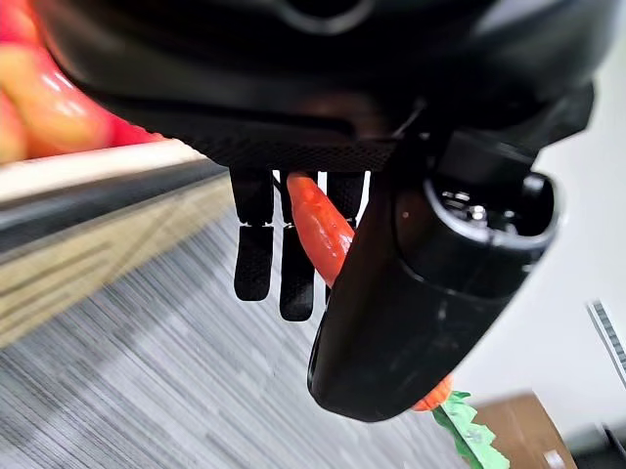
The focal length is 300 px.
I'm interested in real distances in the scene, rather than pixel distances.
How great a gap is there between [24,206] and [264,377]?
1.024 m

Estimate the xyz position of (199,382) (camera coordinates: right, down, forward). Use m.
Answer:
(-0.373, 0.388, 0.854)

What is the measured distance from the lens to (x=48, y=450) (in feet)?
1.818

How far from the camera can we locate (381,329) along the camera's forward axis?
6.6 centimetres

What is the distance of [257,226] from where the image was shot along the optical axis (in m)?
0.165

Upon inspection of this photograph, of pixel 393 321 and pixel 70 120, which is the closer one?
pixel 393 321

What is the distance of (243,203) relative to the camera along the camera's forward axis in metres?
0.155

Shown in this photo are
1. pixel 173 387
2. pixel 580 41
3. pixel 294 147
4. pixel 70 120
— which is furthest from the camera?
pixel 173 387

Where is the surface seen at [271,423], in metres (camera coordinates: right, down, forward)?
(-0.190, 0.581, 0.982)

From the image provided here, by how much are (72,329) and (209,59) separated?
0.883 meters

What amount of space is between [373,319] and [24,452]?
0.817 meters

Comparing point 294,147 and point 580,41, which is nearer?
point 580,41

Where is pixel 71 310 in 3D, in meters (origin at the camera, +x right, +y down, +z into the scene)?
(-0.606, 0.147, 0.697)

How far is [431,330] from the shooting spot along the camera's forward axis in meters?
0.062

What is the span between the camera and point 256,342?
3.662 ft

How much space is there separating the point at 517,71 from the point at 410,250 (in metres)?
0.032

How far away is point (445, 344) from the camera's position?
2.53 inches

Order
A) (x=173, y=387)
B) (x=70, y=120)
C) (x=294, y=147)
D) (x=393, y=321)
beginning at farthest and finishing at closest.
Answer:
1. (x=173, y=387)
2. (x=70, y=120)
3. (x=294, y=147)
4. (x=393, y=321)

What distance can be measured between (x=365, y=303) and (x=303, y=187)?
0.242ft

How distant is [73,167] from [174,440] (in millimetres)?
796

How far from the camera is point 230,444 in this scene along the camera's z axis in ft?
2.750

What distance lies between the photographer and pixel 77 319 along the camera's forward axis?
2.288 ft

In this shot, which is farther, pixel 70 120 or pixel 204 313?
pixel 204 313
